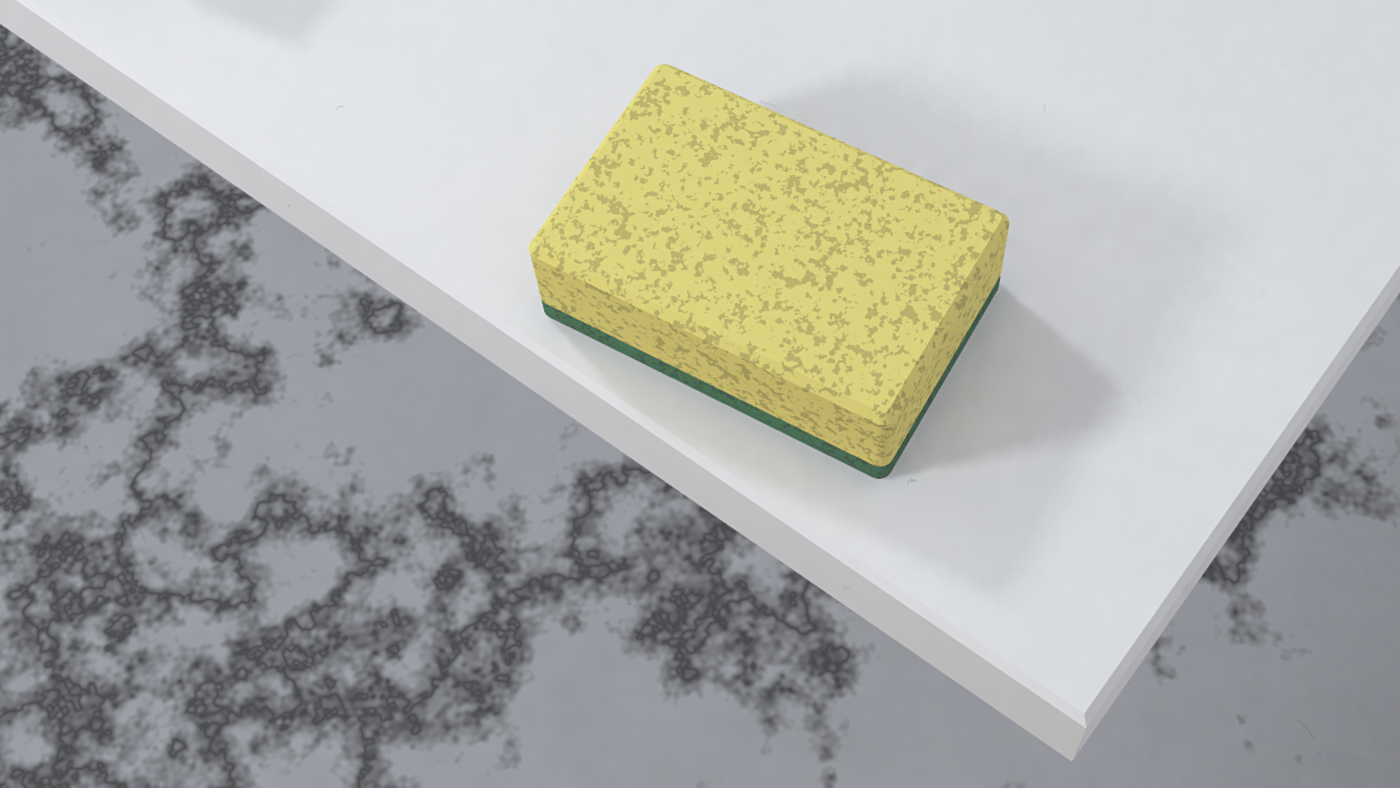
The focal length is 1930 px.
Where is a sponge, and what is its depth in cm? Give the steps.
Position in the image: (770, 267)
Edge pixels: (582, 169), (958, 355)
Span in pixels = √((958 − 582)² + (355 − 169)²) = 419 px
Physical span ≈ 10.0 cm
Depth = focal length × physical span / span in pixels = 1930 × 10.0 / 419 = 46.1 cm
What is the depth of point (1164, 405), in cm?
46.1
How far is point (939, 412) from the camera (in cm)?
46.3
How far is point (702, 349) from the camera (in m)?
0.446
